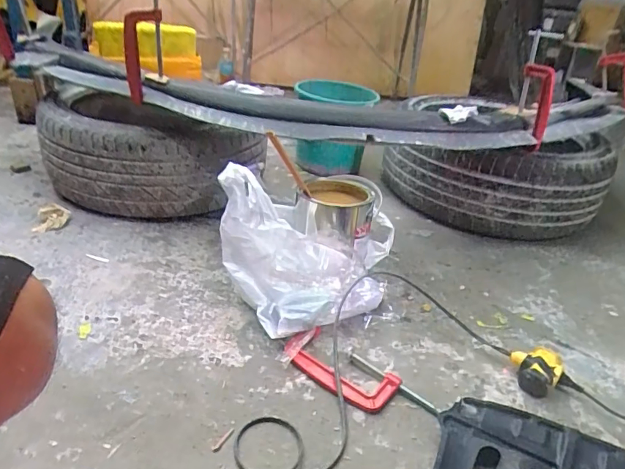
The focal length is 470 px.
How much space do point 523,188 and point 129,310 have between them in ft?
3.255

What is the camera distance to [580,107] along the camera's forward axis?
145.4 cm

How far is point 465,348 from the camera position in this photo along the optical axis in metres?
0.896

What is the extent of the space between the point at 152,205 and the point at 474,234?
33.91 inches

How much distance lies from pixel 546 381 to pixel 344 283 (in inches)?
15.32

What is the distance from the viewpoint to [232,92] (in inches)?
41.43

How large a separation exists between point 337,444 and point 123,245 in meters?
0.673

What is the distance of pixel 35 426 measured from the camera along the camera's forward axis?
2.212 feet

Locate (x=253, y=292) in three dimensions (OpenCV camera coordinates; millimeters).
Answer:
(-114, 111, 904)

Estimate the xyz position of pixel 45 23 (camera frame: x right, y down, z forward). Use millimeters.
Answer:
(-942, -745, 1684)

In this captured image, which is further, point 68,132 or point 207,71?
point 207,71

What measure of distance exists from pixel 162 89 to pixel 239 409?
27.94 inches

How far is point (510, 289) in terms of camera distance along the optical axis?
1.080 meters

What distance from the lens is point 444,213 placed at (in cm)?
132.6

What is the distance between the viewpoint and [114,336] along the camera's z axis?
836 millimetres

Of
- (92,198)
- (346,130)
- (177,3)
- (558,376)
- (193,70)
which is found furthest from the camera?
(177,3)

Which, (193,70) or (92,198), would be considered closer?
(92,198)

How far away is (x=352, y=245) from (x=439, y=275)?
29.9cm

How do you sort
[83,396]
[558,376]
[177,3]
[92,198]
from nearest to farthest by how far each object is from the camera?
[83,396]
[558,376]
[92,198]
[177,3]

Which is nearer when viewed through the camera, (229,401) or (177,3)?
(229,401)

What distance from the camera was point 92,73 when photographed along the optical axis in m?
1.102

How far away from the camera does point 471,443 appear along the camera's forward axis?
676 millimetres

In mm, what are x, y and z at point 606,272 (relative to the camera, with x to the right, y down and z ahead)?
(760, 99, 1192)
